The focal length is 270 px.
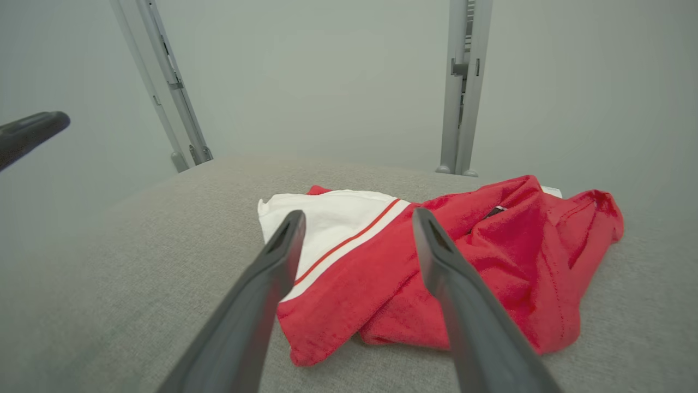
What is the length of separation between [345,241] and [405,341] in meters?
0.083

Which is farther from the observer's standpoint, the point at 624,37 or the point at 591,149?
the point at 591,149

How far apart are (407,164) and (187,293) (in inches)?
24.92

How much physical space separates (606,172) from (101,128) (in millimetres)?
1381

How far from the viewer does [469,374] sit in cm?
6.1

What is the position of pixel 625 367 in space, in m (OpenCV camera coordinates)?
(0.173, 0.107, 0.158)

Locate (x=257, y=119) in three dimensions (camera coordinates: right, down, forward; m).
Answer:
(-0.323, -0.267, 0.947)

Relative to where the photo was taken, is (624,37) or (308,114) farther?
(308,114)

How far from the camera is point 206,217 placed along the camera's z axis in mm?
364

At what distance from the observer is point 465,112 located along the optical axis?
0.629 m

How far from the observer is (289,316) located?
0.179m

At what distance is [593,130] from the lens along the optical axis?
0.525 meters

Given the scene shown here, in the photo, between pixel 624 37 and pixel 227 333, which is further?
pixel 624 37

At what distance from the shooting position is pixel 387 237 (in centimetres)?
22.2

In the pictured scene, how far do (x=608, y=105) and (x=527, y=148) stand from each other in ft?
0.514

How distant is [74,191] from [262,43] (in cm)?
73.9

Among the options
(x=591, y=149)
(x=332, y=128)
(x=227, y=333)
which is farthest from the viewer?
(x=332, y=128)

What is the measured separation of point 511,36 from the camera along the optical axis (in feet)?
1.697

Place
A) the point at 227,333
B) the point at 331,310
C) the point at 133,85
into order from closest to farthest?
the point at 227,333, the point at 331,310, the point at 133,85

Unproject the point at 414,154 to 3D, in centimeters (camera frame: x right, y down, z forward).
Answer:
(18.3, -11.3, 74.7)

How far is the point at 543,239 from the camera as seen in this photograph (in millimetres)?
195

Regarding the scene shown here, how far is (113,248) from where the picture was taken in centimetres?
33.9

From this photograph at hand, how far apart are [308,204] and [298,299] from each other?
0.087 m
